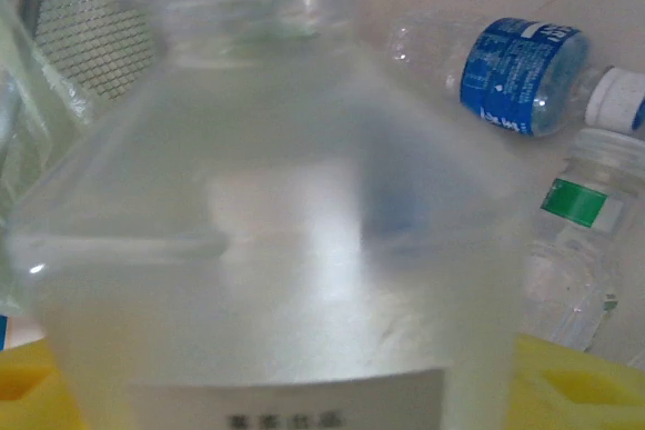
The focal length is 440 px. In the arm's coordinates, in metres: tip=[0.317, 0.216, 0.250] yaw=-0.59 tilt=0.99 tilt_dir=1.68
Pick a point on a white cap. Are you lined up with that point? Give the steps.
White cap: at (618, 95)
Where the gripper would land if it went straight down: (545, 310)
Gap right in the image ≈ 0.044 m
Gap up in the image ≈ 0.107 m
Image right, in the arm's axes = (cos(yaw), sin(yaw)) = (cos(-0.59), sin(-0.59)) = (0.831, -0.556)
Image up, in the arm's axes = (-sin(yaw), cos(yaw)) = (0.556, 0.831)
Move = gap right · image right + gap up · image up = 0.044 · (0.831, -0.556) + 0.107 · (0.556, 0.831) = (0.096, 0.064) m
Target = tip + move = (0.317, 0.216) + (0.096, 0.064) = (0.413, 0.280) m
Distance to move = √(0.096² + 0.064²) = 0.115 m
Lined up (within 0.02 m)? 0.115 ≥ 0.02, so no
